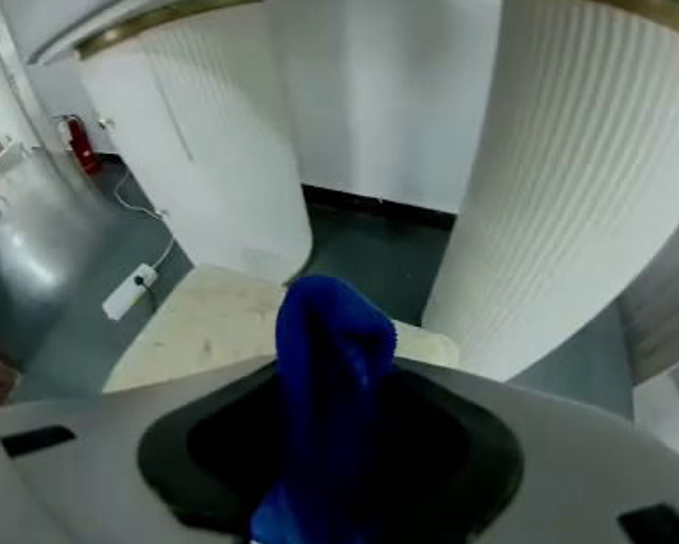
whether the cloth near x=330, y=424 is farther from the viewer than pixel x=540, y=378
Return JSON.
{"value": false}
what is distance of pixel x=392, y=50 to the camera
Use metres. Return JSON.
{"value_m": 0.504}
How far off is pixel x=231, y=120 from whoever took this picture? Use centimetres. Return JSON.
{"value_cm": 39.8}
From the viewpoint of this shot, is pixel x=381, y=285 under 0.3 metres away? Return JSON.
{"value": false}
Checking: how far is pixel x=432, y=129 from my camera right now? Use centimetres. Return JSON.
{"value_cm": 64.2}
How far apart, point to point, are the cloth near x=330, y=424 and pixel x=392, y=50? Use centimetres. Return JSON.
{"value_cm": 73.2}
